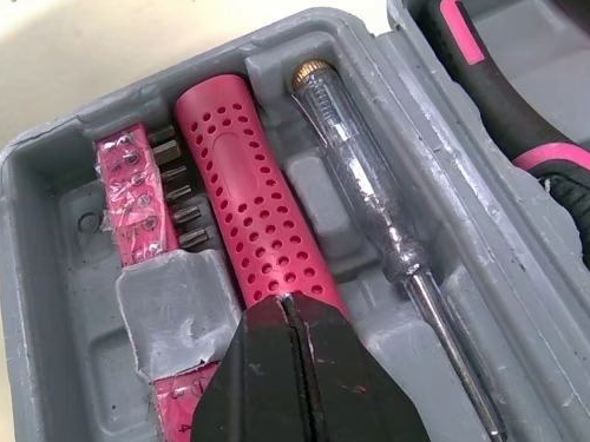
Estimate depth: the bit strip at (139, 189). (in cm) 12.9 cm.
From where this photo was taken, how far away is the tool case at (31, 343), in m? 0.116 m.
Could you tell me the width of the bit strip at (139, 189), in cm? 1.7 cm.
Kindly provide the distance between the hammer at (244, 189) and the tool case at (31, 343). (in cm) 6.7 cm.
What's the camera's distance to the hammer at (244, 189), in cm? 12.1 cm.
